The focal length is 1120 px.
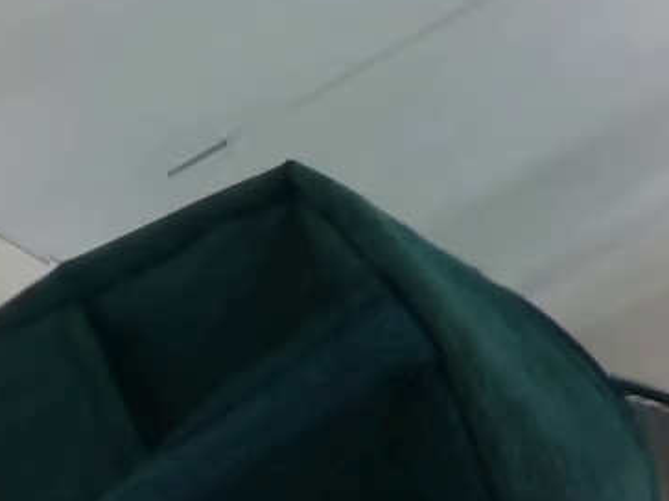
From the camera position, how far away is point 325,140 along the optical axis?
731 millimetres

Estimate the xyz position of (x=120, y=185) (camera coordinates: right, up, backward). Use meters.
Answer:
(-0.129, 0.039, -0.669)

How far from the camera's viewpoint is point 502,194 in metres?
0.96

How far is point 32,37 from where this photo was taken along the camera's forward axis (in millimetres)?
513

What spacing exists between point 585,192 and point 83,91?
605 mm

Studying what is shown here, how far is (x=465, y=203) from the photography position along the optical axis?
0.95 meters

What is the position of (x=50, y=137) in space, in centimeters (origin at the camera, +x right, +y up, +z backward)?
(-15.2, 6.1, -59.2)

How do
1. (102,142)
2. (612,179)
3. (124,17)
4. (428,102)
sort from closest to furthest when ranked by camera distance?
1. (124,17)
2. (102,142)
3. (428,102)
4. (612,179)

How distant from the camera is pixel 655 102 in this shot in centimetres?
92.5

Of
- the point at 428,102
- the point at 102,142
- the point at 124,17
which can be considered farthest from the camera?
the point at 428,102

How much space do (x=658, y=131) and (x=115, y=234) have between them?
0.51 m

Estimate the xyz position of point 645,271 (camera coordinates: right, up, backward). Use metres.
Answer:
(0.388, -0.026, -1.435)

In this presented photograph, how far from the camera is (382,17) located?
0.63 m

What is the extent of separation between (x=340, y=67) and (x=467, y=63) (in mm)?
104

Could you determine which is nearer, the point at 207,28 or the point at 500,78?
the point at 207,28

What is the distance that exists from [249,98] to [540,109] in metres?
0.28

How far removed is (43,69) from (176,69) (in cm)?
7.6

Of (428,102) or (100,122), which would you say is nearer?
(100,122)

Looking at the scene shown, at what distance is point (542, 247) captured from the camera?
3.790 ft

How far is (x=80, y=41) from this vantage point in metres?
0.53

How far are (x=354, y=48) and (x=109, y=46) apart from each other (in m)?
0.16

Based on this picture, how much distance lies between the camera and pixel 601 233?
1.20 m

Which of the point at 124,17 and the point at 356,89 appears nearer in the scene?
the point at 124,17
